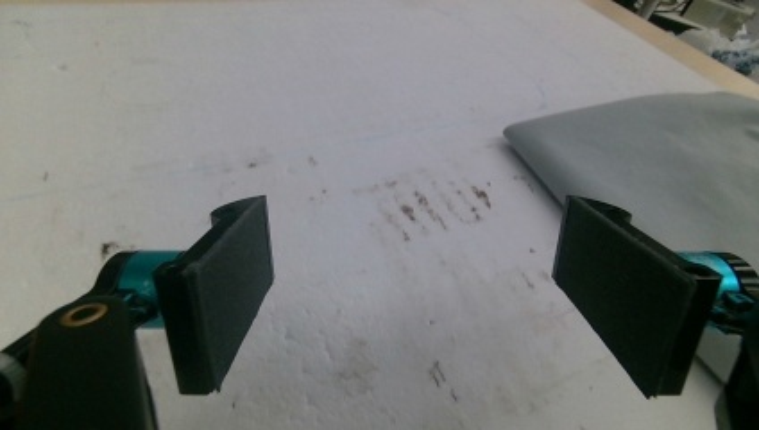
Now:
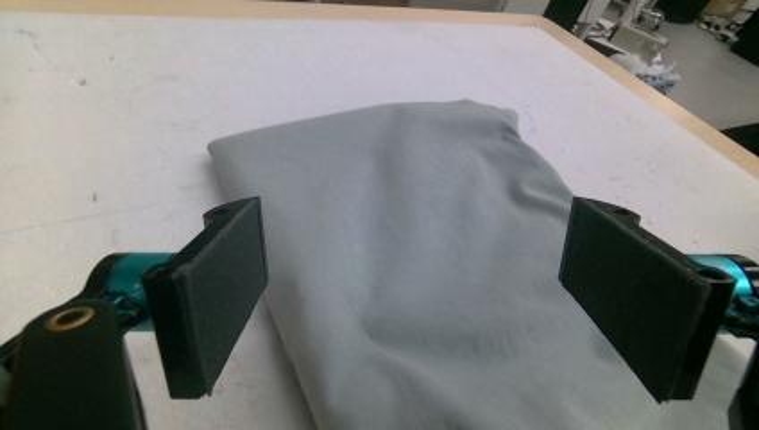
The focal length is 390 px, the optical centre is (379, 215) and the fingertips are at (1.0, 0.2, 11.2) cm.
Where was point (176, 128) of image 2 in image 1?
[143, 109]
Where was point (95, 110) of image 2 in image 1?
[68, 93]
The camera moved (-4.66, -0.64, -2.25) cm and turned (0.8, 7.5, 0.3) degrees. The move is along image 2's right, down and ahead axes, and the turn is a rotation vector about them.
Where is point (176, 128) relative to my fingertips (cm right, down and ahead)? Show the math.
Match in image 1: (143, 109)
Lens distortion: small
With the camera's turn undone = (143, 109) rotated by (-0.8, -7.5, -0.3) degrees = (67, 106)
Parallax in x = 67 - 176 = -109 px
Pixels from centre = 67 - 379 = -312 px
Depth = (focal length * move right - pixels from centre * move ahead) / parallax = (390 * (-4.66) - (-312) * (-2.25)) / (-109) = (-1817.4 - 702) / (-109) = -2519.4 / (-109) = 23.1 cm
Right of the camera ~ -12.2 cm
Down from the camera ~ -5.2 cm
Offset = (right, down, depth) - fingertips = (-12.2, -5.2, 23.1) - (1.0, 0.2, 11.2) = (-13.2, -5.4, 11.9) cm
Would closing now pinch that exact spot? no
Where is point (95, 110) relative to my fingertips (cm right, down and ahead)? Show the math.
Match in image 1: (68, 93)
Lens distortion: small
With the camera's turn undone = (68, 93) rotated by (-0.8, -7.5, -0.3) degrees = (-25, 86)
Parallax in x = -25 - 95 = -120 px
Pixels from centre = -25 - 379 = -404 px
Depth = (focal length * move right - pixels from centre * move ahead) / parallax = (390 * (-4.66) - (-404) * (-2.25)) / (-120) = (-1817.4 - 909) / (-120) = -2726.4 / (-120) = 22.7 cm
Right of the camera ~ -16.7 cm
Down from the camera ~ -6.2 cm
Offset = (right, down, depth) - fingertips = (-16.7, -6.2, 22.7) - (1.0, 0.2, 11.2) = (-17.7, -6.4, 11.5) cm
Would closing now pinch that exact spot? no
